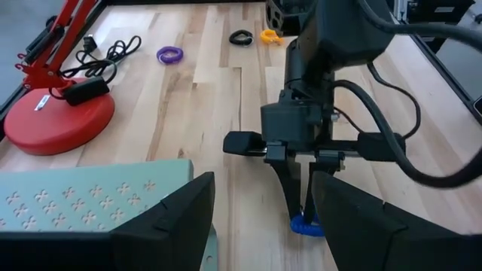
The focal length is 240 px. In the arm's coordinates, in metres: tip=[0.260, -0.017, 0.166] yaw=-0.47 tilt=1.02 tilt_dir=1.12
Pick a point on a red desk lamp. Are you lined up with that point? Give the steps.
Red desk lamp: pixel (59, 116)
Going straight down, the gripper lands at: (257, 265)
Offset right in the picture ≈ -0.287 m
Offset up in the picture ≈ 0.193 m
Picture right, in the arm's axes = (cos(yaw), sin(yaw)) = (cos(-0.47), sin(-0.47)) = (0.892, -0.453)
Picture up, in the arm's axes = (-sin(yaw), cos(yaw)) = (0.453, 0.892)
Move = offset right * picture right + offset up * picture up = -0.287 * (0.892, -0.453) + 0.193 * (0.453, 0.892) = (-0.169, 0.302) m
New position = tip + move = (0.260, -0.017) + (-0.169, 0.302) = (0.091, 0.285) m
Distance to move = sqrt((-0.169)^2 + 0.302^2) = 0.346 m
Lined up (within 0.02 m)? 0.346 >= 0.02, so no
